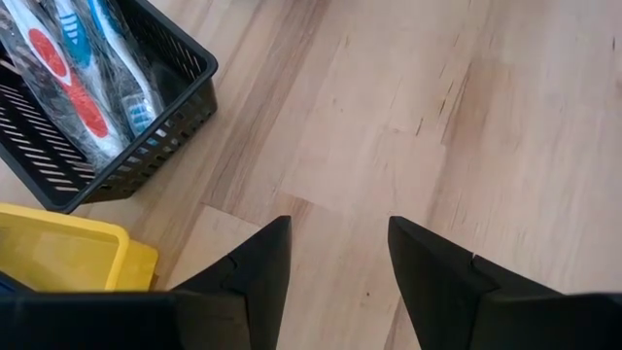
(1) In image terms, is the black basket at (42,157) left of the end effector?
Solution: yes
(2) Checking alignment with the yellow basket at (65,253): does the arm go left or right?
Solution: left
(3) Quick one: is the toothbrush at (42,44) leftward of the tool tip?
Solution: yes
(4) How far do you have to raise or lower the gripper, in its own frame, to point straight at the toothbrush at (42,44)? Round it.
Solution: up 3 inches
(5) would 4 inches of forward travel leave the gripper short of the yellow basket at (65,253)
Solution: no
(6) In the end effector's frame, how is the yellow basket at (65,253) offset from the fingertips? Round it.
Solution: left 7 inches; down 2 inches; forward 3 inches
